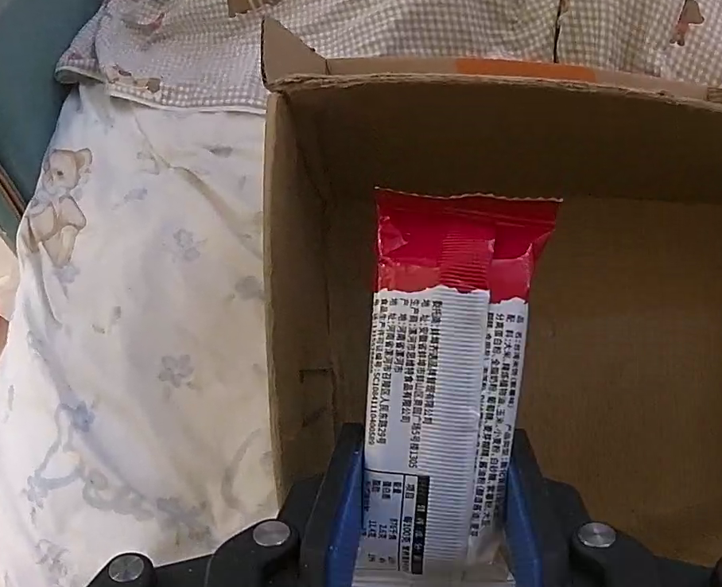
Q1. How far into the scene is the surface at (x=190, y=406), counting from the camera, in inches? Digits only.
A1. 10.0

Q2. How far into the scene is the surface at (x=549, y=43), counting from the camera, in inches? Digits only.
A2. 14.3

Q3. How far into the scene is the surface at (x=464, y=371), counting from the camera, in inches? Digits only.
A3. 4.0

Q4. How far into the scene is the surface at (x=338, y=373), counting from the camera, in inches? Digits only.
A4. 8.6

